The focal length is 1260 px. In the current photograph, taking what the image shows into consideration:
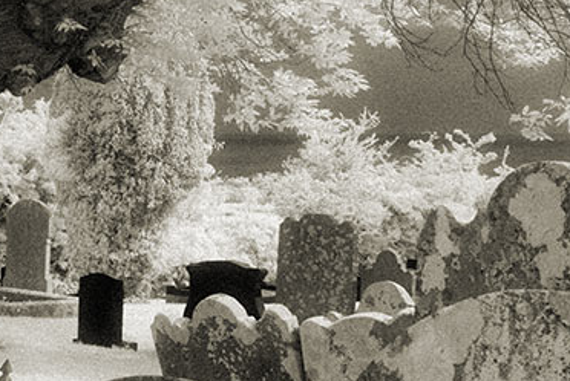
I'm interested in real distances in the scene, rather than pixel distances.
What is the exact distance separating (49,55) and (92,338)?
3.39 meters

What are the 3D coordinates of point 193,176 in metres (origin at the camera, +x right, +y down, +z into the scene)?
(-1.47, -0.22, 20.41)

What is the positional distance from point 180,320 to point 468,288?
1.59m

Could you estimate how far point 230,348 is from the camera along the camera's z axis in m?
5.37

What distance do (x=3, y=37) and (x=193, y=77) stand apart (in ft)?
12.7

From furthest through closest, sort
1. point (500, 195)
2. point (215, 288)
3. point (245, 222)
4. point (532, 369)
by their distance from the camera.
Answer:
1. point (245, 222)
2. point (215, 288)
3. point (500, 195)
4. point (532, 369)

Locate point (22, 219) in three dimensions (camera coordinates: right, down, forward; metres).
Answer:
(-3.79, 0.44, 18.00)

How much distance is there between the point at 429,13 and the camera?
38.9 ft

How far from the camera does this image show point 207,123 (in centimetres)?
2088

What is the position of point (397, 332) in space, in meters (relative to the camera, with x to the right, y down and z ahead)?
(0.29, 0.37, 3.38)

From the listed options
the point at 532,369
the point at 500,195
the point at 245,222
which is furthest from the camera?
the point at 245,222

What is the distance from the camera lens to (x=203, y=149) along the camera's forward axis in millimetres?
20680

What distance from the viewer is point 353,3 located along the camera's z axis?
1561 cm

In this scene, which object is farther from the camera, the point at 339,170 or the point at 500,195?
the point at 339,170

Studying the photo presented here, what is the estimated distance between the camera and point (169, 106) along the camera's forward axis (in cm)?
2011

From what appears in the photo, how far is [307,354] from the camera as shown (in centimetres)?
420

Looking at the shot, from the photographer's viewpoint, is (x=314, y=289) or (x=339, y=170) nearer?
(x=314, y=289)

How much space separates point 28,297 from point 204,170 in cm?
502

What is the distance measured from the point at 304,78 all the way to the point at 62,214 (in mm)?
6066

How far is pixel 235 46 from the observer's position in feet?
48.1

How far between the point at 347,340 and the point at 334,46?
39.6 ft

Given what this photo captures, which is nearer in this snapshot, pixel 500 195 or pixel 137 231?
pixel 500 195

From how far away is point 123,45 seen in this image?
1178cm
